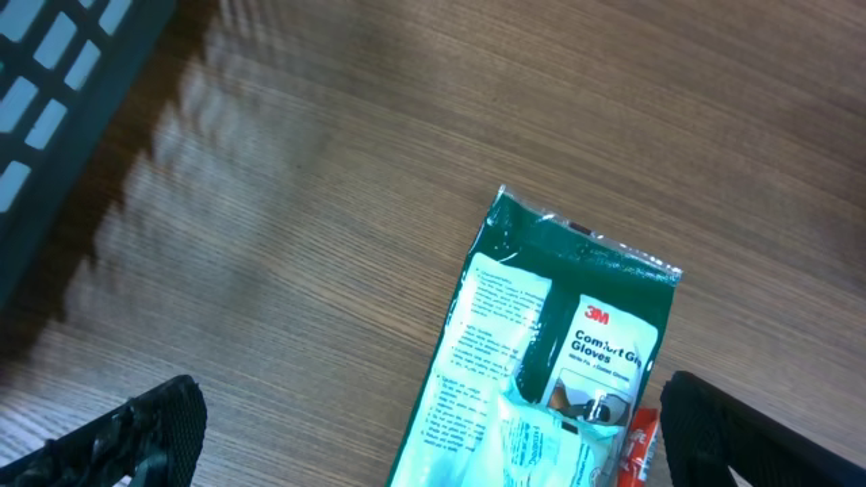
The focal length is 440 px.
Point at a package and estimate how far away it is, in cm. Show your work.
Location: (560, 306)
Edge pixels: (441, 334), (636, 402)
Size in pixels = sqrt((636 - 441)^2 + (402 - 334)^2) = 207 px
Real size: about 12.7 cm
Depth = focal length * real size / size in pixels = 440 * 12.7 / 207 = 27.0 cm
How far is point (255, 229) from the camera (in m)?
0.278
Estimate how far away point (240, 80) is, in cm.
29.4
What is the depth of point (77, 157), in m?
0.268
